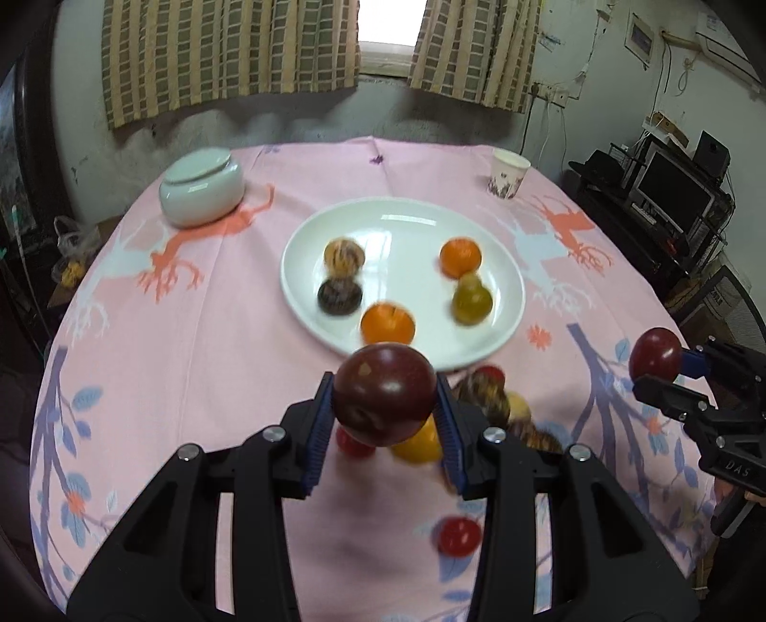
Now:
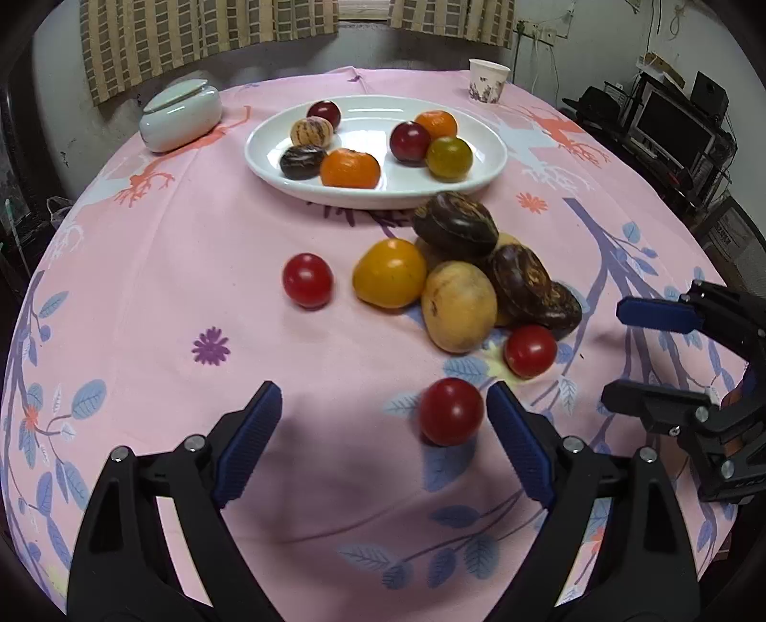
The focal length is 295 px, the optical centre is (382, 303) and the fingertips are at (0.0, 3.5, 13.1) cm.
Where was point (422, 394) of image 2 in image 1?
[440, 522]
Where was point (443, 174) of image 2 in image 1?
[465, 320]
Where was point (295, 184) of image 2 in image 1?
[333, 332]
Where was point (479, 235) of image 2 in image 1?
[496, 420]
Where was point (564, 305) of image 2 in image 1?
[549, 456]
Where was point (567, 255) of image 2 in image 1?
[561, 393]
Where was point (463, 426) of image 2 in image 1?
[468, 547]
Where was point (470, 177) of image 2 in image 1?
[489, 324]
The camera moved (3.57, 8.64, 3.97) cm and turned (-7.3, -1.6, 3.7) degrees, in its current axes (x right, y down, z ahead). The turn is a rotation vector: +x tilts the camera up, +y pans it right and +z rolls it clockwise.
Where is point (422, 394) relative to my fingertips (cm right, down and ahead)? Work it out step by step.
Match in image 1: (440, 522)
Lens distortion: too large to triangulate
Estimated depth ≈ 12.8 cm
Right of the camera ≈ 1.8 cm
Down from the camera ≈ 4.1 cm
From the fingertips = (right, down, depth) - fingertips = (1.8, 4.1, 12.8) - (0.0, 3.5, 13.1) = (1.8, 0.6, -0.3) cm
Between the fingers? yes
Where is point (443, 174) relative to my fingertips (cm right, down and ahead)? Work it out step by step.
Match in image 1: (465, 320)
Lens distortion: too large to triangulate
Estimated depth ≈ 22.6 cm
Right of the camera ≈ 5.1 cm
Down from the camera ≈ -10.8 cm
From the fingertips = (right, down, depth) - fingertips = (5.1, -10.8, 22.6) - (0.0, 3.5, 13.1) = (5.1, -14.3, 9.5) cm
Between the fingers? no
